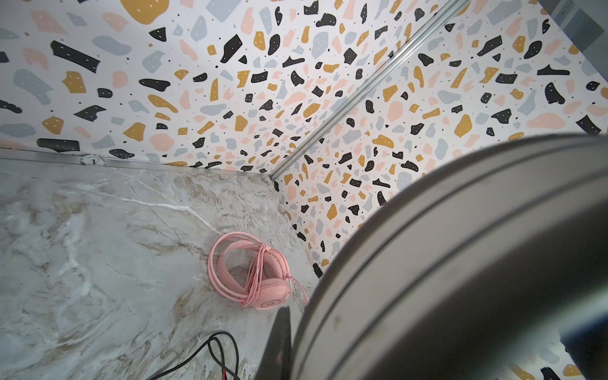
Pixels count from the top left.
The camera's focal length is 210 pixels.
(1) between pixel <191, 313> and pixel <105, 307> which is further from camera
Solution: pixel <191, 313>
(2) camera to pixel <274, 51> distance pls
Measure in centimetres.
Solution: approximately 48.4 cm
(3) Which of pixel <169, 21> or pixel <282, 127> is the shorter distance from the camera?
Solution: pixel <169, 21>
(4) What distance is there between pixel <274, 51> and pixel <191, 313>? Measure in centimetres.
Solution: approximately 56.7 cm
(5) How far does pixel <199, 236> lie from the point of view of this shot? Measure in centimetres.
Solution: approximately 55.2 cm
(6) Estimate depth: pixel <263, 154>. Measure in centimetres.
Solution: approximately 82.1 cm
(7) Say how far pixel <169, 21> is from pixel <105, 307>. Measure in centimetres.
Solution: approximately 45.6 cm
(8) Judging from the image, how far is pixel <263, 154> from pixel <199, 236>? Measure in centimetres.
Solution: approximately 38.8 cm
